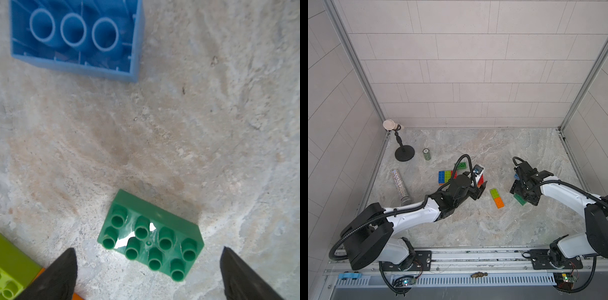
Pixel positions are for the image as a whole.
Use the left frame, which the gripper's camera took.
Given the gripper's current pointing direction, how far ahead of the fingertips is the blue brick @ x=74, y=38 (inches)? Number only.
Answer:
1.7
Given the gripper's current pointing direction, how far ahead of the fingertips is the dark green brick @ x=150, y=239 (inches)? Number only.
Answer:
0.5
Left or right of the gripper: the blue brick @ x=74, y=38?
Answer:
left
